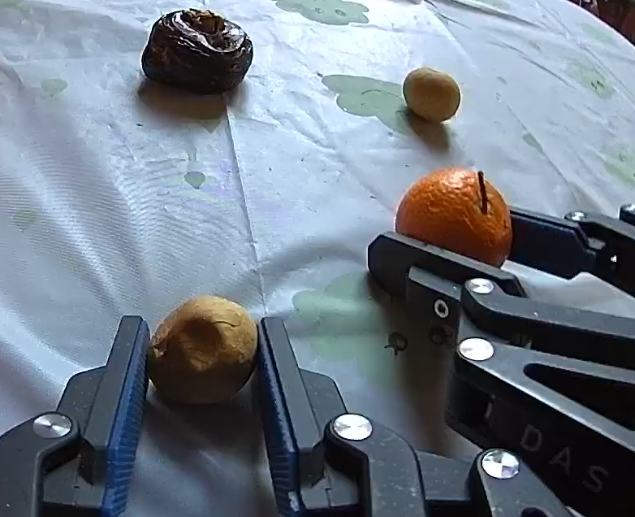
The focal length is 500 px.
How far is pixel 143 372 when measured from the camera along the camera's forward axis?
0.340ft

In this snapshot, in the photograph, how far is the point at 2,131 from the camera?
5.91 inches

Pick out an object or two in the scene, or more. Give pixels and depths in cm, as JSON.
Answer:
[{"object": "table", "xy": [66, 217], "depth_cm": 13.7}, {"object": "wrinkled yellow fruit", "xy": [202, 358], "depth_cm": 10.5}]

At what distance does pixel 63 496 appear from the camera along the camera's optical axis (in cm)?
6.3

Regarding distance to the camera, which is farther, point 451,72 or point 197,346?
point 451,72

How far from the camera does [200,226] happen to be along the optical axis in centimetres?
15.2

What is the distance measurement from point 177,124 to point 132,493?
0.133 m

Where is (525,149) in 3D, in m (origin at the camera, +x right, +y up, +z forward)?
(0.112, 0.052, 0.243)

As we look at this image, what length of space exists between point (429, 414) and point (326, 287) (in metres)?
0.049

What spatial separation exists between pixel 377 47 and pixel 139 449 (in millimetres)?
241

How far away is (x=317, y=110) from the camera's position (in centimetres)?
21.0

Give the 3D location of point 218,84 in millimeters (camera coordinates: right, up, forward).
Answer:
(-39, 71, 192)

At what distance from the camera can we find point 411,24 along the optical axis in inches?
11.85

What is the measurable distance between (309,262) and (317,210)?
24mm

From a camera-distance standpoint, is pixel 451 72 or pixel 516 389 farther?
pixel 451 72

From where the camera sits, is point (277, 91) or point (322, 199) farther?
point (277, 91)

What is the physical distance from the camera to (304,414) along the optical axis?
88 millimetres

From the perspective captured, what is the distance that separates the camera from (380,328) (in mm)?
148
